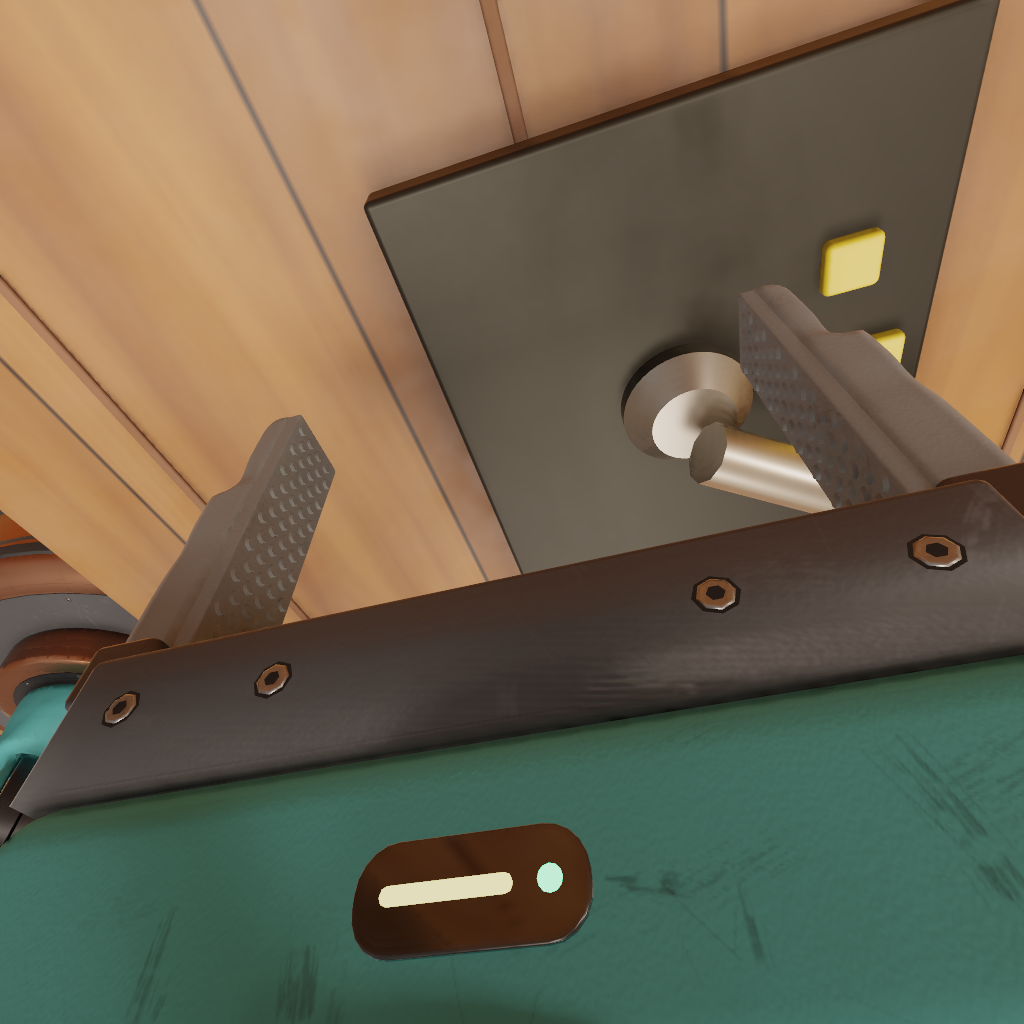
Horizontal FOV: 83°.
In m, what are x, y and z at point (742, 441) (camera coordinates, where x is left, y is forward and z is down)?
(-0.070, 0.177, -0.021)

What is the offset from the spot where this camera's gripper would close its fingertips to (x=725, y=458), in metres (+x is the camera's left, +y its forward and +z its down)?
(-0.063, 0.025, 0.015)

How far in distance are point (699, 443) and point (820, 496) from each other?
41mm

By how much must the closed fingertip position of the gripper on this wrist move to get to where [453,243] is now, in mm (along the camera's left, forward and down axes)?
(18, 16, -45)

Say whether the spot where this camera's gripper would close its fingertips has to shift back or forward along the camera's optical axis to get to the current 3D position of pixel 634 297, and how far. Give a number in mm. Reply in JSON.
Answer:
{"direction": "forward", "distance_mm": 29}

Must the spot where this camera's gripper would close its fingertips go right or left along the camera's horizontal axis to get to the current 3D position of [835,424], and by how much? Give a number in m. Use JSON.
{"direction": "right", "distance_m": 0.052}

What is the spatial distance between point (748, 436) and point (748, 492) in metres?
0.018

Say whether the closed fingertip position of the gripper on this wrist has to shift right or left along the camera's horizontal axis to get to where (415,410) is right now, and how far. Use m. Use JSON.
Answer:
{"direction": "left", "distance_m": 0.037}

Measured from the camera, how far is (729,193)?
159 mm

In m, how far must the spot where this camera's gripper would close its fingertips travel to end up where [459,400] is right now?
0.056

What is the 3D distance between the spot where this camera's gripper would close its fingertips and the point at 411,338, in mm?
66

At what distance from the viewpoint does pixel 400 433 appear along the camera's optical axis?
225 mm

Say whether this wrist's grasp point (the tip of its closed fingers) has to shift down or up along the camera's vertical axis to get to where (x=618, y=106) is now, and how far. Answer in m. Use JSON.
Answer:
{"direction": "up", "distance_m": 0.077}

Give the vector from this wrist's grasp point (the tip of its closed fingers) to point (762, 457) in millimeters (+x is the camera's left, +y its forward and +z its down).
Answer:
(-75, 28, 14)

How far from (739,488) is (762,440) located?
0.053 ft

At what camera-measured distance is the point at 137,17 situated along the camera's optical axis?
139mm

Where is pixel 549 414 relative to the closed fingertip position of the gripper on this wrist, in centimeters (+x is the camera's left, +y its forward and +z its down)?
(-1.2, 5.8, -0.4)

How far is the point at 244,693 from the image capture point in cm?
6.7

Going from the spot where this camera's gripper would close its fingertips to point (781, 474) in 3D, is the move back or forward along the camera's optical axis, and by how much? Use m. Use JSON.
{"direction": "forward", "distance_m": 0.030}

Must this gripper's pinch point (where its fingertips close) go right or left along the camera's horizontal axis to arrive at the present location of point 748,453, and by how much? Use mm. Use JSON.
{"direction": "right", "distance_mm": 71}
